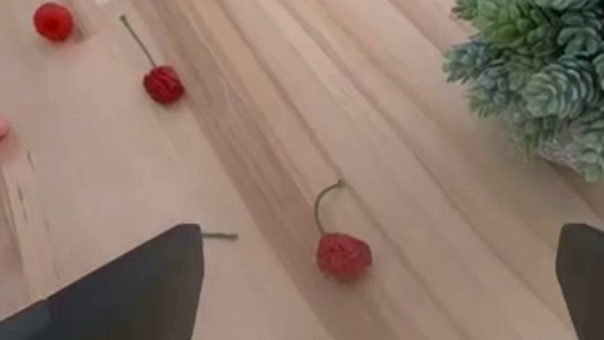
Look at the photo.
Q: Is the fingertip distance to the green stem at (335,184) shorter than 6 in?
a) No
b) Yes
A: a) No
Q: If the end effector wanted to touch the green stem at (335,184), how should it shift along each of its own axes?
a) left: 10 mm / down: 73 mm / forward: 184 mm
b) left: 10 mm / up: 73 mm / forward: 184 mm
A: a) left: 10 mm / down: 73 mm / forward: 184 mm
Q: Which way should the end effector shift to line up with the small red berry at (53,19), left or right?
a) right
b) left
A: b) left
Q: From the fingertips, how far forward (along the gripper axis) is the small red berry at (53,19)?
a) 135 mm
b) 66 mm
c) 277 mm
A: c) 277 mm
